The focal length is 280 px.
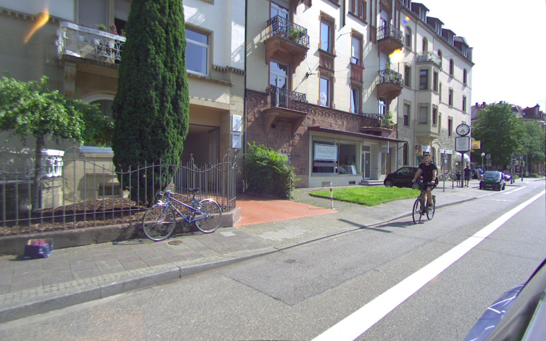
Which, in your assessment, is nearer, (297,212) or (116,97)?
(116,97)

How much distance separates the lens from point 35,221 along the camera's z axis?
17.1 feet

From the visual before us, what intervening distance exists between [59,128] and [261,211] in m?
5.41

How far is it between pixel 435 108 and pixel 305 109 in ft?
55.5

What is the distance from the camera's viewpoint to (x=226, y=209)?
6821 mm

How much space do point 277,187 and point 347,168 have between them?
14478mm

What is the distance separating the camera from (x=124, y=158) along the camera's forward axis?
604 centimetres

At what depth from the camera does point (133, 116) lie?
5859 mm

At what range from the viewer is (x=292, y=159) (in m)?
16.4

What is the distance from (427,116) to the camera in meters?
26.8

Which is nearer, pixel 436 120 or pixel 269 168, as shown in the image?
pixel 269 168

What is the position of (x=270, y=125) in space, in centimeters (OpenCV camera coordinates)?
(4, -217, 1536)

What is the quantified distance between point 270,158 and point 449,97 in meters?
29.4

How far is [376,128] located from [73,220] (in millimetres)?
20205

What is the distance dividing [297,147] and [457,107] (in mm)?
28137

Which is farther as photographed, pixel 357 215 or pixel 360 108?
pixel 360 108

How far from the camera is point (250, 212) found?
838 centimetres

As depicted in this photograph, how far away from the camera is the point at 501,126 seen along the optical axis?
49.1 metres

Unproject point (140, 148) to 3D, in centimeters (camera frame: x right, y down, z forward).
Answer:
(-270, -38, 589)

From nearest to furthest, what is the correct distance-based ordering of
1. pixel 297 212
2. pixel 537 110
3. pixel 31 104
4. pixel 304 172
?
pixel 31 104 < pixel 297 212 < pixel 304 172 < pixel 537 110

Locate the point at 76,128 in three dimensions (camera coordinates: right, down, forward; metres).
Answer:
(-3.49, -0.68, 5.12)

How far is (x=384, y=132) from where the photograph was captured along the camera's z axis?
21.3 metres

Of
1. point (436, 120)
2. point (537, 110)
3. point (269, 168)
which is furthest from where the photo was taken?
point (537, 110)
